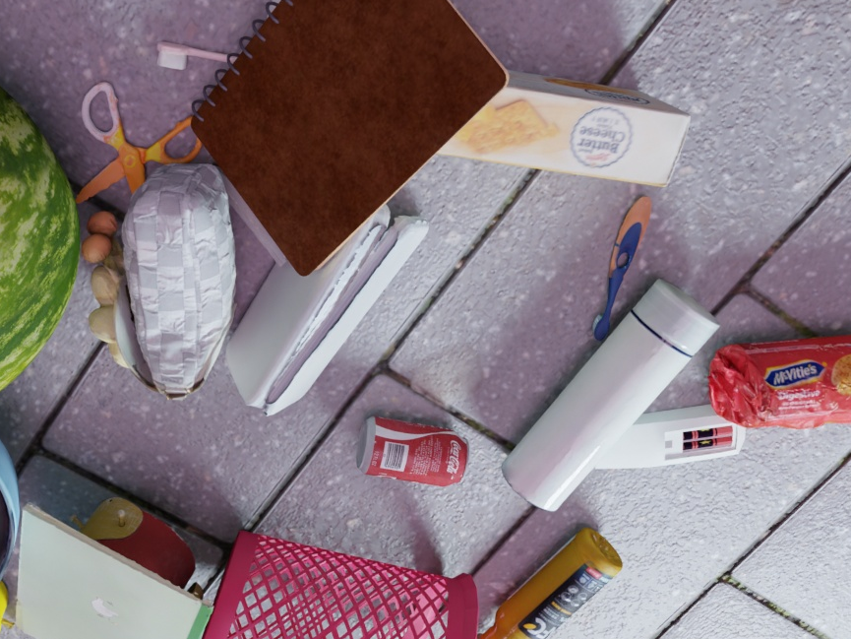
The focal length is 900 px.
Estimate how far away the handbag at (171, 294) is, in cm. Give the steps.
Opposite edges: (184, 163), (168, 397)
Actual size across the line of sight ≈ 18.7 cm
Size in the image = √((184 − 168)² + (397 − 163)²) = 235 px
Distance from the camera = focal length × actual size ÷ size in the image = 900 × 18.7 ÷ 235 = 71.6 cm
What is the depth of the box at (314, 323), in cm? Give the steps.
Opposite edges: (387, 206), (242, 399)
Actual size across the line of sight ≈ 20.3 cm
Size in the image = √((387 − 242)² + (399 − 206)²) = 241 px
Distance from the camera = focal length × actual size ÷ size in the image = 900 × 20.3 ÷ 241 = 75.8 cm
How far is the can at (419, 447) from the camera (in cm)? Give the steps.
Opposite edges: (363, 444), (467, 461)
Actual size across the line of sight ≈ 9.8 cm
Size in the image = √((467 − 363)² + (461 − 444)²) = 105 px
Distance from the camera = focal length × actual size ÷ size in the image = 900 × 9.8 ÷ 105 = 84.0 cm
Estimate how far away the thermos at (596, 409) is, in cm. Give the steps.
Opposite edges: (712, 314), (544, 510)
Actual size across the line of sight ≈ 23.2 cm
Size in the image = √((712 − 544)² + (510 − 314)²) = 258 px
Distance from the camera = focal length × actual size ÷ size in the image = 900 × 23.2 ÷ 258 = 80.9 cm
